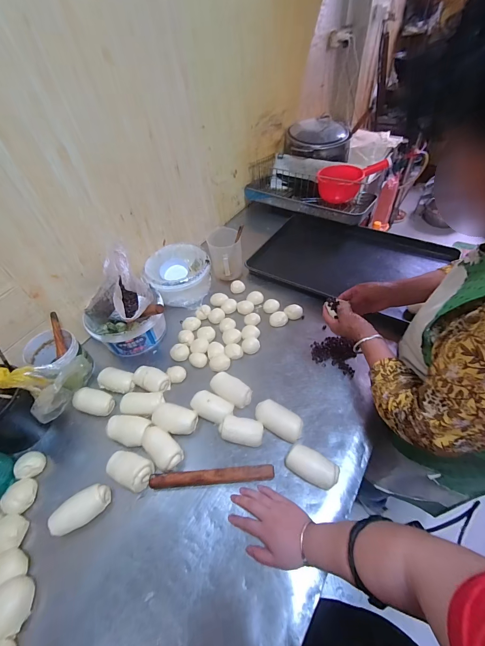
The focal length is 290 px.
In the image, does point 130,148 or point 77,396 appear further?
point 130,148

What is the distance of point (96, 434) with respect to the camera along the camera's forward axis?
675 millimetres

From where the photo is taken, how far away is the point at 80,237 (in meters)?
0.73

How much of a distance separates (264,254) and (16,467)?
35.91 inches

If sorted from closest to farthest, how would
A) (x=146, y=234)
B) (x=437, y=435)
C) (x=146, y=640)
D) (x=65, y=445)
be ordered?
(x=437, y=435), (x=146, y=640), (x=65, y=445), (x=146, y=234)

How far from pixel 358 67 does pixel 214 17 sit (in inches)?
42.25

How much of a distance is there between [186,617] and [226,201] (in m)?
1.20

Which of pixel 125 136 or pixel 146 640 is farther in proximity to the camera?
pixel 125 136

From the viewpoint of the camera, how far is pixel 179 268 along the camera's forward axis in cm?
98.1

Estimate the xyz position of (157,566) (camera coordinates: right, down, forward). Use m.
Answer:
(-0.145, 0.417, 0.499)

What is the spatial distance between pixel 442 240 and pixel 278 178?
59.29 inches

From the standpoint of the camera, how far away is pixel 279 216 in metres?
1.19

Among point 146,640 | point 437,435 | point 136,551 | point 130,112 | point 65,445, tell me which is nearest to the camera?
point 437,435

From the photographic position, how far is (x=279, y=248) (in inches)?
43.41

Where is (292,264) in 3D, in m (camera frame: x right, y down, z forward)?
(0.184, -0.214, 1.070)

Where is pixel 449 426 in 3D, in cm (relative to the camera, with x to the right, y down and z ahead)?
(27.1, 13.5, 38.0)

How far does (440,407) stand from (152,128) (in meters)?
0.92

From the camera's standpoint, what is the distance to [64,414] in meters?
0.69

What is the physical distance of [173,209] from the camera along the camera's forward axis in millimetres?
957

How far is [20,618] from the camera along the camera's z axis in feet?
1.50

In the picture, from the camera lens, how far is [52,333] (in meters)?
0.75

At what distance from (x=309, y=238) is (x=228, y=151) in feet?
1.45

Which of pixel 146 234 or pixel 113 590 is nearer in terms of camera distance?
pixel 113 590
